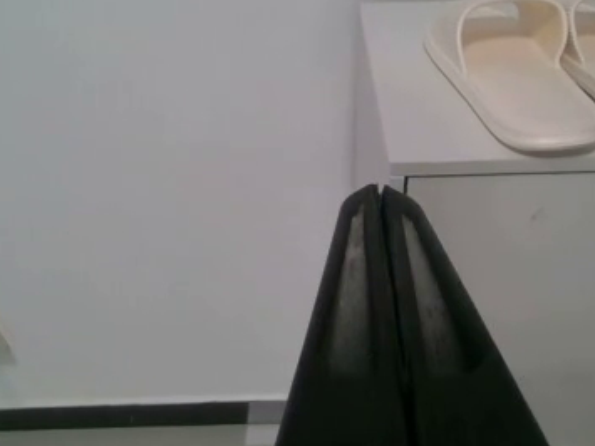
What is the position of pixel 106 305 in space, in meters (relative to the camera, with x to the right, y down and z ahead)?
(-0.295, 0.129, 0.864)

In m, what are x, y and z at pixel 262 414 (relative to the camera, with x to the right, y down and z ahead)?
(-0.067, 0.367, 1.045)

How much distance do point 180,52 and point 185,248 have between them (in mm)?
287

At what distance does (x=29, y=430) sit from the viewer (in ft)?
3.498

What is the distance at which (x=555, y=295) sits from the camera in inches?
16.41

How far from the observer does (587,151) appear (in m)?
0.339

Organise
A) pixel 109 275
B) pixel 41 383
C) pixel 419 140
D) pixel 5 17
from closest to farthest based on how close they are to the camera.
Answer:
pixel 419 140 < pixel 5 17 < pixel 109 275 < pixel 41 383

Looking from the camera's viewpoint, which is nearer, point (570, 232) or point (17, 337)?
point (570, 232)

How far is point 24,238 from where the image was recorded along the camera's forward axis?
78.0cm

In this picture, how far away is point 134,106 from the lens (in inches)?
25.75

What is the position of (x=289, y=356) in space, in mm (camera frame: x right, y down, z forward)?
(-14, 222, 913)

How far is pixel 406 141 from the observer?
0.350m

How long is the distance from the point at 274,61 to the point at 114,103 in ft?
0.635

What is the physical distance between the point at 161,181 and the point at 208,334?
302mm

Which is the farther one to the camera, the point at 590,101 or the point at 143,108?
the point at 143,108

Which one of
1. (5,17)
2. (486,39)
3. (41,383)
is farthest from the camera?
(41,383)

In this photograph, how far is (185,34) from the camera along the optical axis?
603 millimetres

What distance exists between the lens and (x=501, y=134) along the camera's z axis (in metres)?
0.343

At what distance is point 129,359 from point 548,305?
731 millimetres

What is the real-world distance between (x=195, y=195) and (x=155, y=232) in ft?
0.289

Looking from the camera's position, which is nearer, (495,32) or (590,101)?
(590,101)

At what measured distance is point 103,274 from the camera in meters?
0.821

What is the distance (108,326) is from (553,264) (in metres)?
0.714
